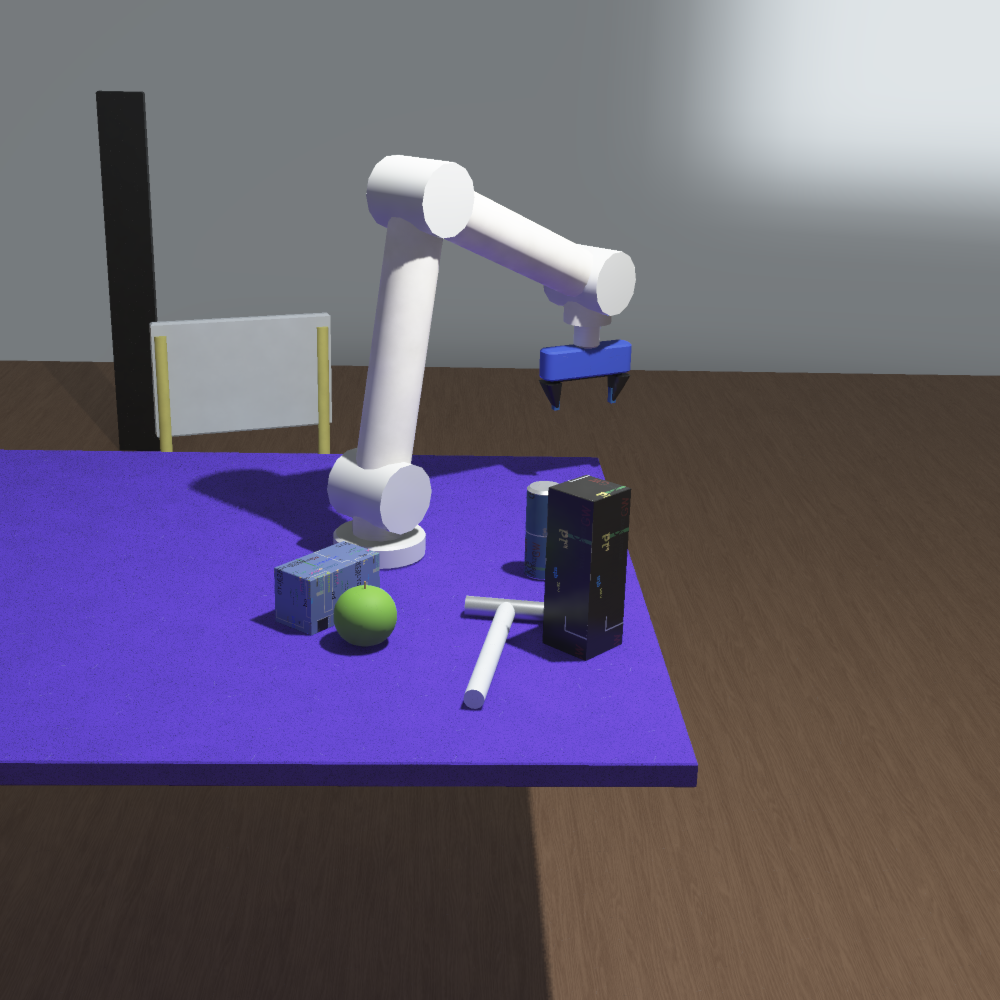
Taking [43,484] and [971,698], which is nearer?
[43,484]

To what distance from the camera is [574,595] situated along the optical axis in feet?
5.801

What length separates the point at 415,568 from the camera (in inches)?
80.81

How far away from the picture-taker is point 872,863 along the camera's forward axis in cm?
279.3

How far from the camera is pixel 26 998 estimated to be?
236.3cm

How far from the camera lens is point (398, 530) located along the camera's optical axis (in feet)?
6.686

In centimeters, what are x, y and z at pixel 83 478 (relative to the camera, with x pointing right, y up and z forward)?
(-69.3, 3.6, 238.6)

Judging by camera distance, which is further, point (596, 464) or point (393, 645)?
point (596, 464)

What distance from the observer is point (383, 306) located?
199.0cm

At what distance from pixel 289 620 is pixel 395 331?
43.0 centimetres

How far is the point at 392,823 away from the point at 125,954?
608 mm

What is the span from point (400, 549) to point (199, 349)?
1457 millimetres

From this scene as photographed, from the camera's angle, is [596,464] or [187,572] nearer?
[187,572]

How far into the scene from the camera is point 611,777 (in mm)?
1553

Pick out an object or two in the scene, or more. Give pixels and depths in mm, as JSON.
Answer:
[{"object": "box", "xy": [321, 584], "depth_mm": 1824}]

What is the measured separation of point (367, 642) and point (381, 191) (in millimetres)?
628

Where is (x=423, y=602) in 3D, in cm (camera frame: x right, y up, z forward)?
(-10.4, -13.9, 194.0)

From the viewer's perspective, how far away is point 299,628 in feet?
6.044
